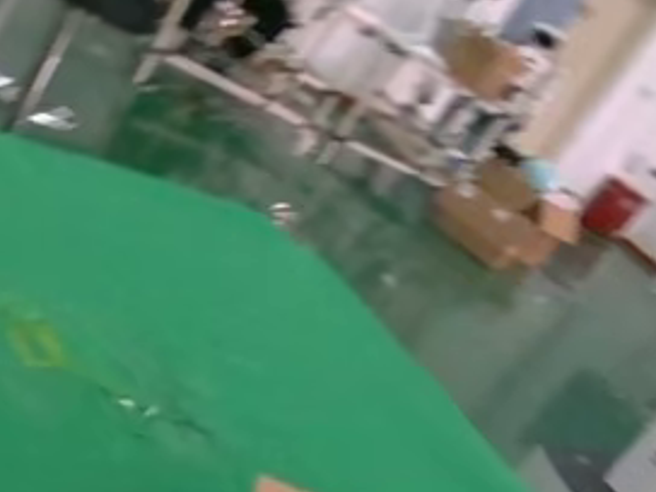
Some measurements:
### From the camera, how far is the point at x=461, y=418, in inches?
32.8 inches

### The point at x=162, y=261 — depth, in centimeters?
75.2 centimeters

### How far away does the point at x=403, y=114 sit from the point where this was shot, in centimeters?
545.5 centimeters

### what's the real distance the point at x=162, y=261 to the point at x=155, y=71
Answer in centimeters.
390.5 centimeters

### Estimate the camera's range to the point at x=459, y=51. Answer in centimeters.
520.7 centimeters

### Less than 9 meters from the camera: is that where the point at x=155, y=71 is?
yes

